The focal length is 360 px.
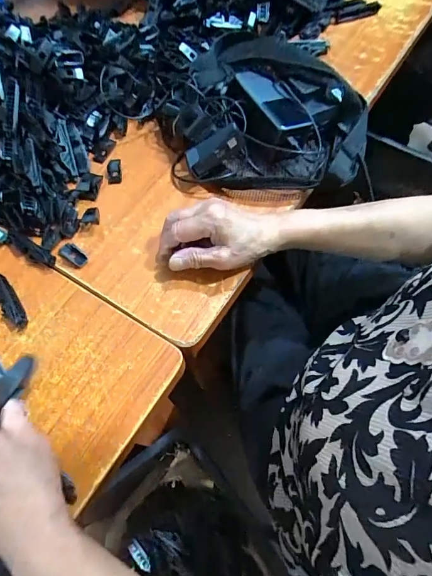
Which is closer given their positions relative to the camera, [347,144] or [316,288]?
[347,144]

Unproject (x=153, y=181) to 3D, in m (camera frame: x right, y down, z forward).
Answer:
(-0.088, -0.145, 0.500)

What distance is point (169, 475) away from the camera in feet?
2.102

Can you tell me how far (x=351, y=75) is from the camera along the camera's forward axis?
1.995ft

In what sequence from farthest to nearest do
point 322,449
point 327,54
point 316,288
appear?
point 327,54 > point 316,288 > point 322,449

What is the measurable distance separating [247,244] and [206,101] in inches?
8.34

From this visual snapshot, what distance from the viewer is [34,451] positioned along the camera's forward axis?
27.7 centimetres

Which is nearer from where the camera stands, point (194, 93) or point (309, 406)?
point (309, 406)

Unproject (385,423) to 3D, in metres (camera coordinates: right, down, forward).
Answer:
(0.106, 0.086, 0.227)

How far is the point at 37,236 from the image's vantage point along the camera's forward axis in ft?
1.489

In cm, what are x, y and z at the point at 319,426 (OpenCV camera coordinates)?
(8.0, 10.8, 27.8)

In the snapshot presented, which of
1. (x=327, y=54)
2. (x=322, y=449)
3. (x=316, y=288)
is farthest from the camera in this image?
(x=327, y=54)

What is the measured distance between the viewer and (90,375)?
1.213 feet

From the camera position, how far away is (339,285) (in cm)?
55.0

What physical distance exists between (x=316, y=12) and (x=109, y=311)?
25.23 inches

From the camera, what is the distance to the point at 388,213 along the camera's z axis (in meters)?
0.417

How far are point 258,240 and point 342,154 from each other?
0.176m

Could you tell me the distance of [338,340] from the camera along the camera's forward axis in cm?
41.8

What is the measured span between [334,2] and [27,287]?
2.395 feet

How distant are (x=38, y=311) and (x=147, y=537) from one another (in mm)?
543

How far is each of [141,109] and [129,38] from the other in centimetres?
13.7

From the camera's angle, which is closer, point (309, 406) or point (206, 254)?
point (309, 406)

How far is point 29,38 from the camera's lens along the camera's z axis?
1.680 feet
